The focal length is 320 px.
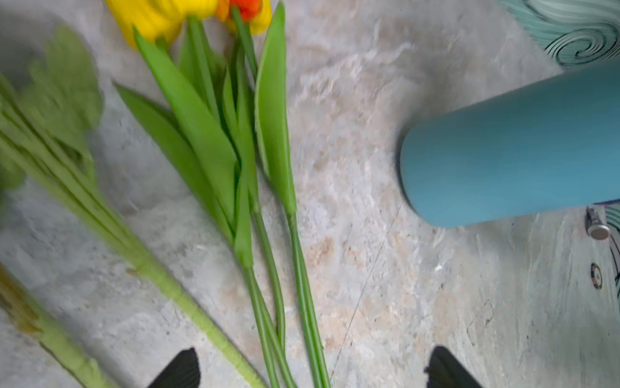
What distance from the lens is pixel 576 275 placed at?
0.510 meters

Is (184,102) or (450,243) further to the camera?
(450,243)

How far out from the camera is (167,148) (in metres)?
0.188

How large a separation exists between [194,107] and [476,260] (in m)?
0.335

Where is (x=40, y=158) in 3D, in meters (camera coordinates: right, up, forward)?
(-0.122, 0.015, 0.145)

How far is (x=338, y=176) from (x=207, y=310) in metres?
0.136

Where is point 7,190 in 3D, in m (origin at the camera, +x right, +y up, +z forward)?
(-0.142, 0.002, 0.152)

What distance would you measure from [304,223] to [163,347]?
11.4 centimetres

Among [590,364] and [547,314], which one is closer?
[547,314]

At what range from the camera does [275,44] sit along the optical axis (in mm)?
184

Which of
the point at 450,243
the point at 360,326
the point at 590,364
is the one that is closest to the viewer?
the point at 360,326

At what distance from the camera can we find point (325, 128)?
0.874 ft

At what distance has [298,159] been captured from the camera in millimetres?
248

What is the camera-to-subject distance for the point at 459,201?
0.882ft

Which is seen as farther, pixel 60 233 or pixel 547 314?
pixel 547 314

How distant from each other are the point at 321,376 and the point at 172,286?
118mm

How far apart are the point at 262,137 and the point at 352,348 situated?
0.163 metres

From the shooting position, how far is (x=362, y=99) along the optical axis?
296 millimetres

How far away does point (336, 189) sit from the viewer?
0.264m

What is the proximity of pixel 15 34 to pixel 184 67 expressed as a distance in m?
0.082

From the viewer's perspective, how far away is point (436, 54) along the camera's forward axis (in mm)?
379

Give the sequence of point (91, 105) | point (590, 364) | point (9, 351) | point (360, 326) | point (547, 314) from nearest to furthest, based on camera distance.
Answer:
point (9, 351), point (91, 105), point (360, 326), point (547, 314), point (590, 364)

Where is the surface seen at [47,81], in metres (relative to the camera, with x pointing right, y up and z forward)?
(-0.122, 0.049, 0.147)
